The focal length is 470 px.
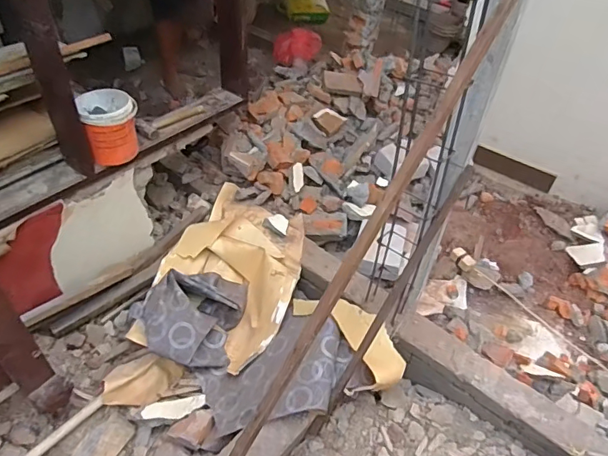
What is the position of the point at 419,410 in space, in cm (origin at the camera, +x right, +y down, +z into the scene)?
(40.2, 63.6, 162.1)

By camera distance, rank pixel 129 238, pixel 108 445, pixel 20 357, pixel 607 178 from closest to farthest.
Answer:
pixel 20 357 < pixel 108 445 < pixel 129 238 < pixel 607 178

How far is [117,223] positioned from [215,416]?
0.79 meters

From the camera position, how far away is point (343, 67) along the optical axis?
8.305 ft

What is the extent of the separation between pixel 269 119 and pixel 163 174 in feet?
1.89

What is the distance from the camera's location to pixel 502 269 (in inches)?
82.86

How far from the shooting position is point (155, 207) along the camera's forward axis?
2180mm

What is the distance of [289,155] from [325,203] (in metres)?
0.28

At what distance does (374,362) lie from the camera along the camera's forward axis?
5.170ft

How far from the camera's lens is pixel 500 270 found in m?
2.09

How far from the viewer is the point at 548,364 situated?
66.97 inches

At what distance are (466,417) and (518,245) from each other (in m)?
0.94

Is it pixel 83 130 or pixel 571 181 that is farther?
pixel 571 181

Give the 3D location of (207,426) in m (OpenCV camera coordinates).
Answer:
(-0.309, 0.635, 1.485)

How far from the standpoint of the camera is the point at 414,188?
240.0 centimetres

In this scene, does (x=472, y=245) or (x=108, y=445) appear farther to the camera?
(x=472, y=245)

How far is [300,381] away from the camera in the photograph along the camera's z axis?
1456mm

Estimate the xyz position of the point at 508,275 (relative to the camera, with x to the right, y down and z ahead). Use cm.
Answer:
(91.2, 21.3, 207.3)

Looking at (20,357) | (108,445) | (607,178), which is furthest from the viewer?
(607,178)

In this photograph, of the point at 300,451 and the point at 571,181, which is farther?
the point at 571,181

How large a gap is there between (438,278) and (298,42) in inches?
62.95

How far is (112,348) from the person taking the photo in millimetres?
1711

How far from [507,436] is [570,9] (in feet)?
5.62
